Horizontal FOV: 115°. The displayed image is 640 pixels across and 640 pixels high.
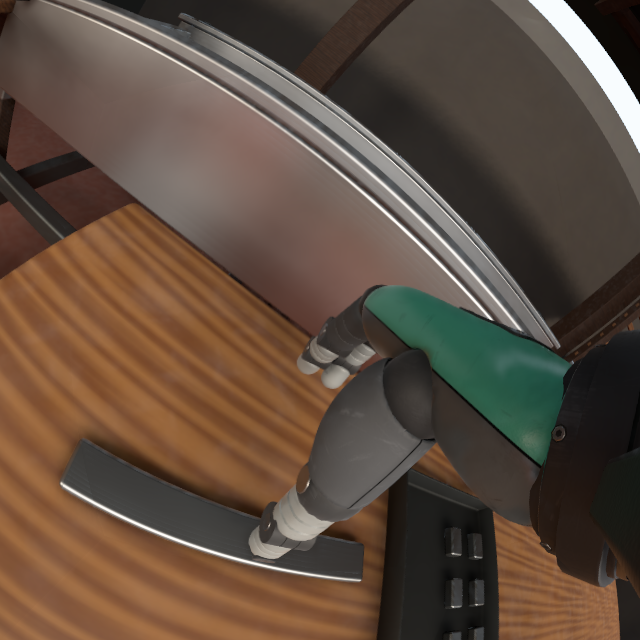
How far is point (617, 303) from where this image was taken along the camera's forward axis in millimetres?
2207

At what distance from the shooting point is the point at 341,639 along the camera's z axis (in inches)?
5.88

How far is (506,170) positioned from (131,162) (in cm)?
405.4

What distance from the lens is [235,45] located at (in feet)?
3.36

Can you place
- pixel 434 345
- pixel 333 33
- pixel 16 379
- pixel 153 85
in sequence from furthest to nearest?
pixel 333 33 → pixel 153 85 → pixel 16 379 → pixel 434 345

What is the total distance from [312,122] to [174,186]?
11.80 inches

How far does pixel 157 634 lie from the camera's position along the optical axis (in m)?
0.10

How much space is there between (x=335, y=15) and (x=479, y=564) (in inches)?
174.58

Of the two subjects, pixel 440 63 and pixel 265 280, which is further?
pixel 440 63

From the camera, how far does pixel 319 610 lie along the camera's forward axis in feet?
0.53

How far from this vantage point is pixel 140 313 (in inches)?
8.80

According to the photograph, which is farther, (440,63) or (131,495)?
(440,63)

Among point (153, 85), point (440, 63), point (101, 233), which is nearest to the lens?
point (101, 233)

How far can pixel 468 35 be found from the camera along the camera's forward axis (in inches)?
91.48

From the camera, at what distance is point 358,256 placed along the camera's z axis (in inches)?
22.07

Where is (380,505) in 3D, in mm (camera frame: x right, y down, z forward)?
(56, 171, 257)

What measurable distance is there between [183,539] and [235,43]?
5.415 ft

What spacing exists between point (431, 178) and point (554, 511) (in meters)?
4.08

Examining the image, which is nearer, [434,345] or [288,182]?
[434,345]

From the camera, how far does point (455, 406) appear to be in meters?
0.08

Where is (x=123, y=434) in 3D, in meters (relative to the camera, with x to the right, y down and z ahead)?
(-0.123, 0.072, 0.165)

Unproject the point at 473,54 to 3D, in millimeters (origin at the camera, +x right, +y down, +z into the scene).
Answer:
(1756, -3037, 2454)

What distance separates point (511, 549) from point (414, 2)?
4.45m
